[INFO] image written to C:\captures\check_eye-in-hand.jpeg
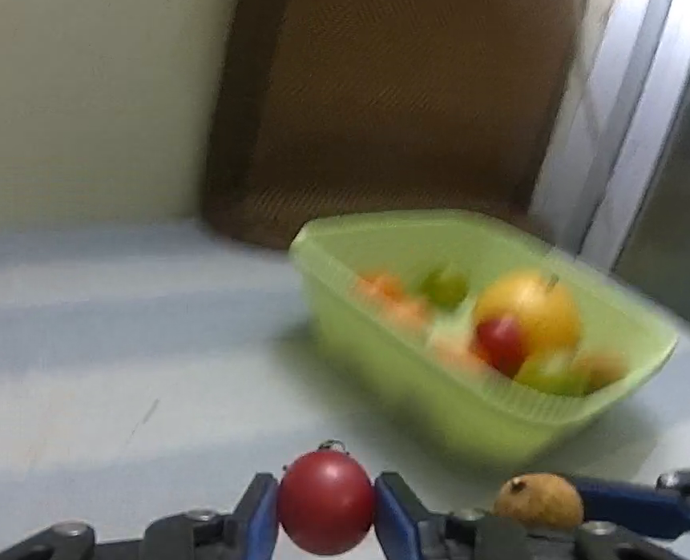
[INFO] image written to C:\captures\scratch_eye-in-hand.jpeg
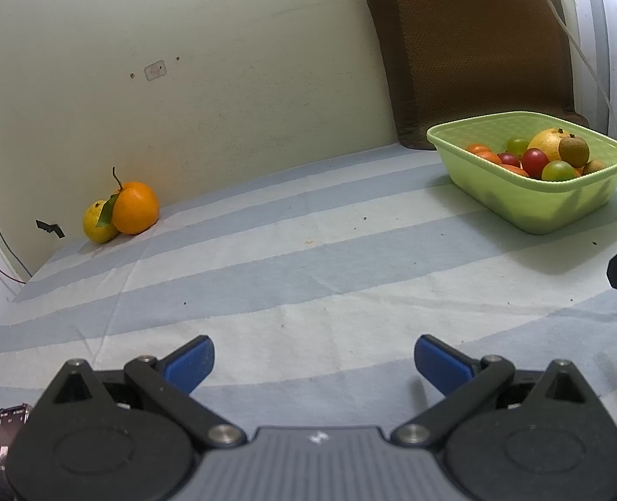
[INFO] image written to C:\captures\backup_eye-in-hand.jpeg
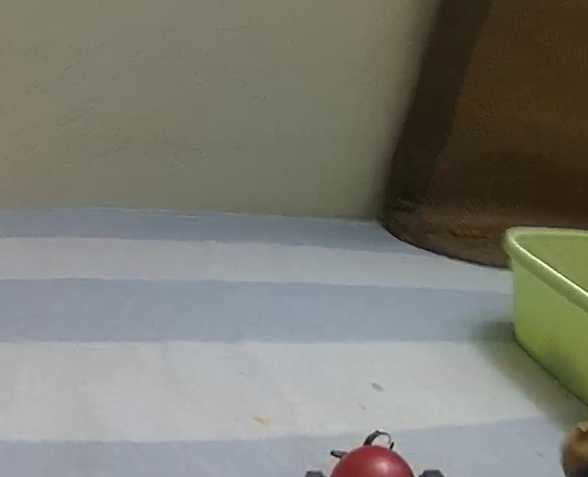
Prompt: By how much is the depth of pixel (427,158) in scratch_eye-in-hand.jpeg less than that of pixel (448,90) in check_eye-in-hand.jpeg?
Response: 13.3 cm

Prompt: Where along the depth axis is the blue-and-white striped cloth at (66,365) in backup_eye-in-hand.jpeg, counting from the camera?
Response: 20.9 cm

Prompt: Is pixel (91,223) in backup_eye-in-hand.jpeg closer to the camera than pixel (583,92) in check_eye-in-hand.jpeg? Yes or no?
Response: yes

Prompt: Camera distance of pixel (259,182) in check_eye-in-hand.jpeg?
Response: 46.3 cm

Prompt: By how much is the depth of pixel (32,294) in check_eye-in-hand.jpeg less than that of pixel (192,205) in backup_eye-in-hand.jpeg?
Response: 10.9 cm

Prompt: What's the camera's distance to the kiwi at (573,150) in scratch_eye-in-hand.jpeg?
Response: 18.1 cm

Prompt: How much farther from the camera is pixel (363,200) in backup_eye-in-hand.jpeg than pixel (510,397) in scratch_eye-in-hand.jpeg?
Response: 37.8 cm

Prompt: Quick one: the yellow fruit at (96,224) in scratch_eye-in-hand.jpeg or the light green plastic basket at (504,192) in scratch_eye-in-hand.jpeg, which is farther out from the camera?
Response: the yellow fruit

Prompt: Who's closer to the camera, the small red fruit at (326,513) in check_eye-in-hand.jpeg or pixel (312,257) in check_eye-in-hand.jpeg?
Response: the small red fruit at (326,513) in check_eye-in-hand.jpeg

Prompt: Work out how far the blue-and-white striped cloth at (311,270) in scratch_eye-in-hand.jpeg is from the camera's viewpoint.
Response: 24.5 cm

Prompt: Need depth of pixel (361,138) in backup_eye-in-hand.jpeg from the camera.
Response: 42.7 cm

